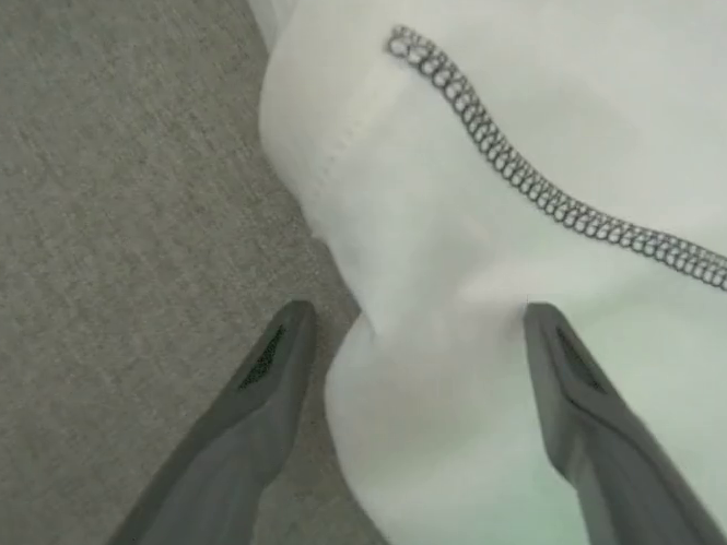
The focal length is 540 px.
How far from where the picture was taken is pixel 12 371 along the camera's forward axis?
108 mm

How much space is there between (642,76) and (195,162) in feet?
0.346

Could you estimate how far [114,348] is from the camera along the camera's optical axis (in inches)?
4.33

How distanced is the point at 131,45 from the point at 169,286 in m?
0.056

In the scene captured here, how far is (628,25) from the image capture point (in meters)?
0.126

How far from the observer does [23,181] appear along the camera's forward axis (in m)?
0.116

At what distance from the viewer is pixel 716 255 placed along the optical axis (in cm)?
11.9

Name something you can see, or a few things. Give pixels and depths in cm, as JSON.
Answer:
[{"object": "garment", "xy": [686, 129], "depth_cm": 12.3}]

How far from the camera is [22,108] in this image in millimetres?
121

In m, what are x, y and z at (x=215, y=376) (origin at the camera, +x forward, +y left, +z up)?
(0.109, 0.029, -0.020)

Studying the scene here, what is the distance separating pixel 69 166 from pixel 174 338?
0.137 ft

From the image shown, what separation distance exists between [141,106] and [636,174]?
0.112 metres

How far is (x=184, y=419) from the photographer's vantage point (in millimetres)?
107

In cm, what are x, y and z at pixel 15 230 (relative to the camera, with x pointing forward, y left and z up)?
(11.2, 6.7, 0.8)

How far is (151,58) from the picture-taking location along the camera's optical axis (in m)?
0.126
